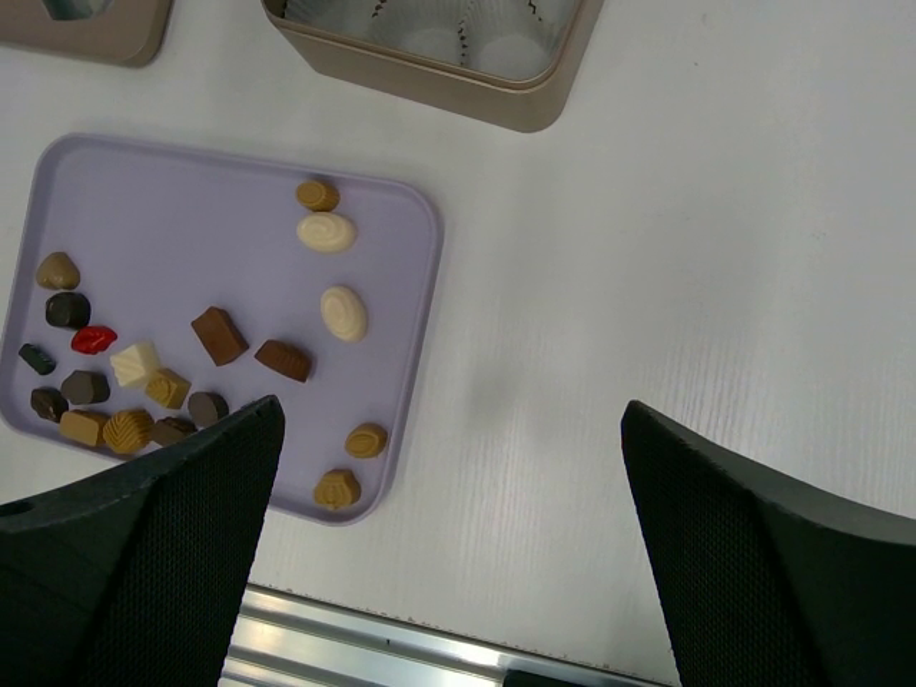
How wide do my fingers need to spread to hold the chocolate at [218, 332]? In centimeters, please.
Around 2.5 cm, I'd say.

what is distance of the lavender tray at [173, 232] to the camera
In centimeters, please.
Roughly 39.1 cm.

What would the chocolate at [218, 332] measure tip to tip? In centimeters, please.
Somewhere around 3.6 cm.

Range to the chocolate at [218, 332]? In centimeters, please.
Around 36.4 cm.

